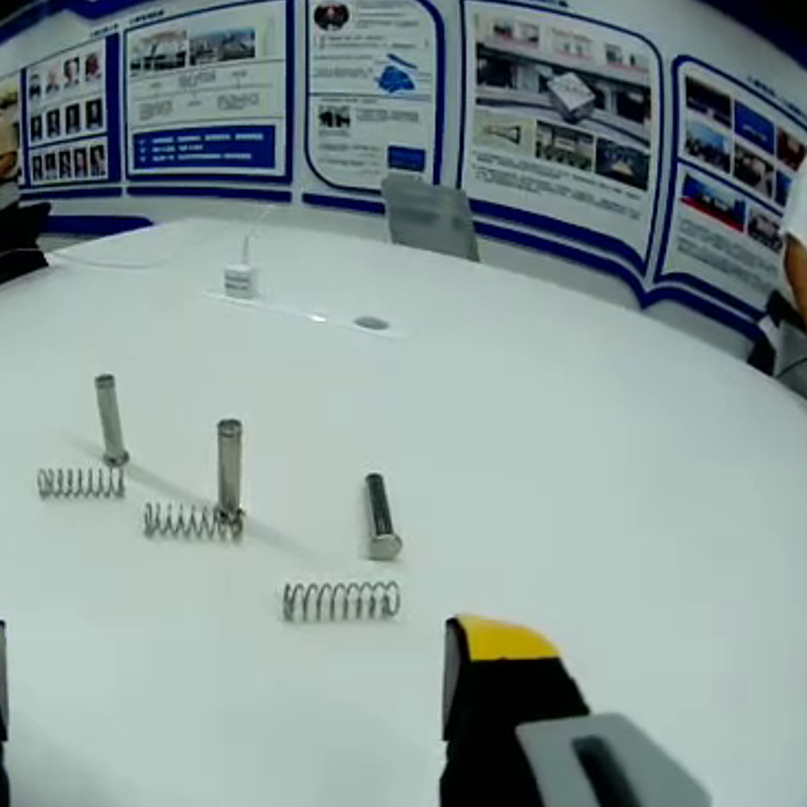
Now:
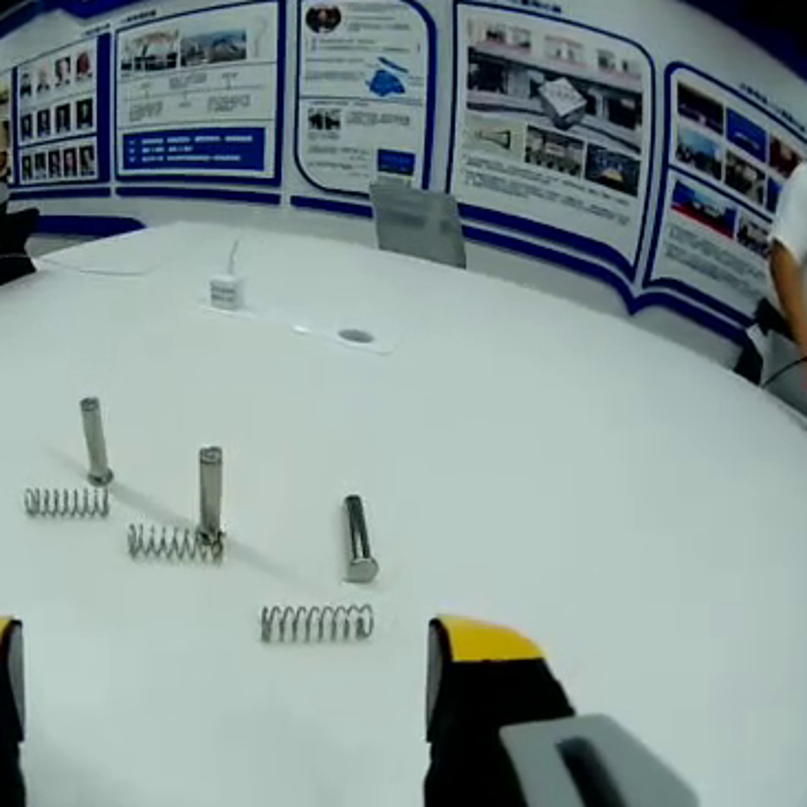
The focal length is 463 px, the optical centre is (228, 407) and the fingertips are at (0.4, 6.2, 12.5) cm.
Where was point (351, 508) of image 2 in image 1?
[372, 486]
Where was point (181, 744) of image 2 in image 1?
[195, 729]
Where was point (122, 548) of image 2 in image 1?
[137, 527]
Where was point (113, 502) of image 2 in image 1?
[128, 482]
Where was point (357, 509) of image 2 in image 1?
[378, 487]
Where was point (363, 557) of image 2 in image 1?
[386, 534]
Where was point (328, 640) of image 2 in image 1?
[352, 619]
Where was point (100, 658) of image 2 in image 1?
[111, 640]
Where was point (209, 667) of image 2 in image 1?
[228, 647]
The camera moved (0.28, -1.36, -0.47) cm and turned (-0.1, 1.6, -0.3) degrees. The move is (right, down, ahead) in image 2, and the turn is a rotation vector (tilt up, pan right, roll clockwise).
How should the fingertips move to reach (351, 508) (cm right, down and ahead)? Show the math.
Same point in image 1: (372, 486)
Lens distortion: small
With the camera's turn undone = (372, 486) rotated by (0.1, -1.6, 0.3) degrees = (357, 485)
Disparity in y = 485 - 508 = -23 px
Pixels from centre = 485 - 407 = 78 px
Depth = (focal length * move down - pixels from centre * move ahead) / disparity = (463 * (-1.36) - 78 * (-0.47)) / (-23) = (-629.68 - (-36.66)) / (-23) = -593.02 / (-23) = 25.8 cm
Right of the camera: about 7.2 cm
Down from the camera: about 5.9 cm
From the fingertips = (right, down, depth) - fingertips = (7.2, 5.9, 25.8) - (0.4, 6.2, 12.5) = (6.8, -0.3, 13.3) cm
Is that point where the fingertips would close? no
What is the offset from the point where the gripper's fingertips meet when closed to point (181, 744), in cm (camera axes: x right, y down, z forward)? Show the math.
Same point in image 1: (195, 729)
Lens distortion: too large to triangulate
Estimated depth: about 14.7 cm
Right of the camera: about -1.8 cm
Down from the camera: about 13.3 cm
From the fingertips = (right, down, depth) - fingertips = (-1.8, 13.3, 14.7) - (0.4, 6.2, 12.5) = (-2.2, 7.1, 2.2) cm
Is that point where the fingertips would close? no
